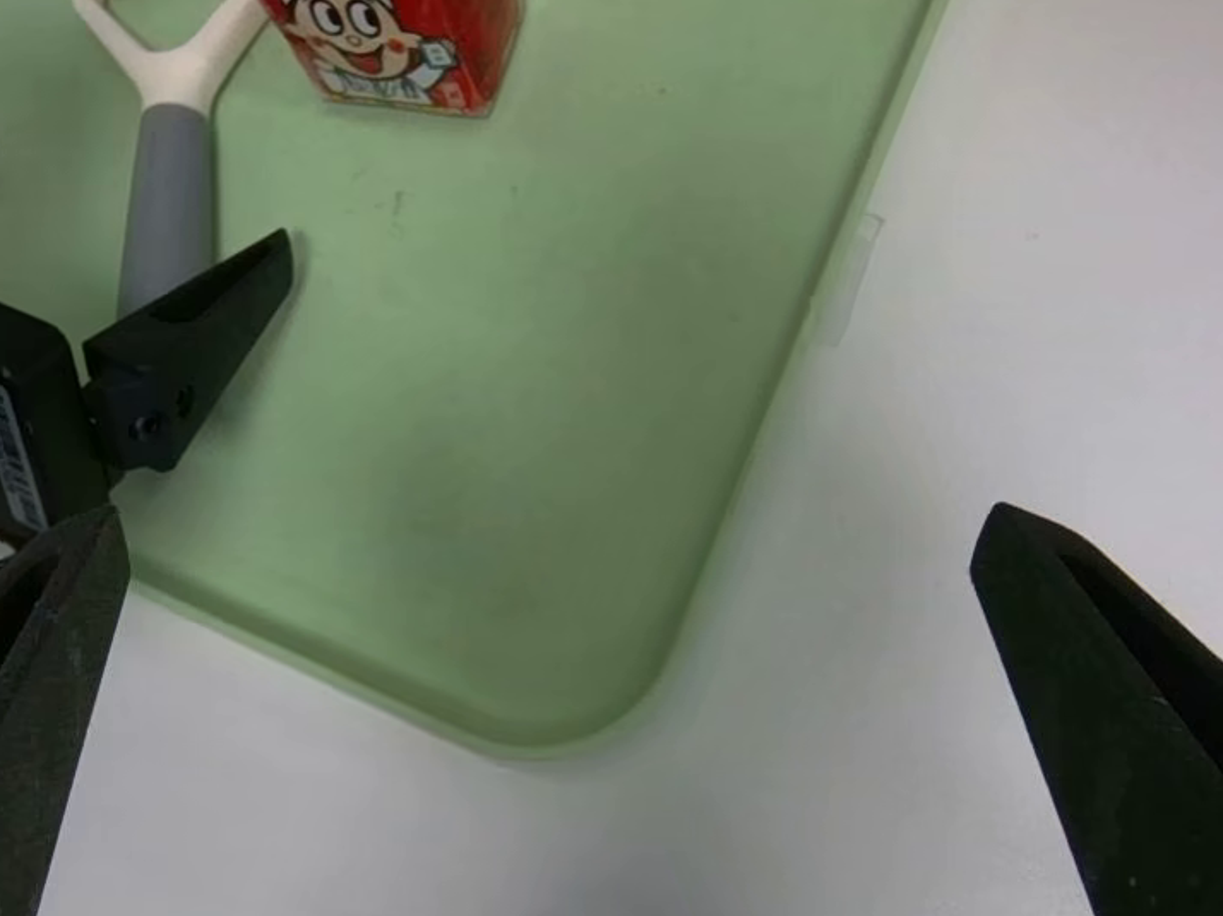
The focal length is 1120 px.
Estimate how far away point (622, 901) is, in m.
0.238
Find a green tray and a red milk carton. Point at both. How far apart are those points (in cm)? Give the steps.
Green tray: at (437, 507), depth ≈ 26.2 cm
Red milk carton: at (399, 31), depth ≈ 24.3 cm
Offset across the image ≈ 10.4 cm
Depth offset = 26.2 - 24.3 = 1.9 cm
Straight-line distance = √(offset across the image² + depth offset²) = √(10.4² + 1.9²) = 10.6 cm
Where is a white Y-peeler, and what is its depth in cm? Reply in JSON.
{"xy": [178, 74], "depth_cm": 28.6}
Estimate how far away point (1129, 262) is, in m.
0.224
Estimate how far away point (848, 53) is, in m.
0.246
